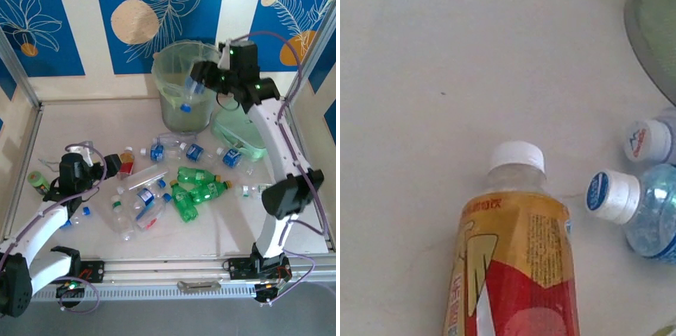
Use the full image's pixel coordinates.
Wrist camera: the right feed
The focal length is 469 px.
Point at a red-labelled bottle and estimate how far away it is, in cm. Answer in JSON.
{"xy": [516, 299], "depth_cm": 19.5}
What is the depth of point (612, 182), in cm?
27.3
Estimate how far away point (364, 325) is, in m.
0.21
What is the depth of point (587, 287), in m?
0.28
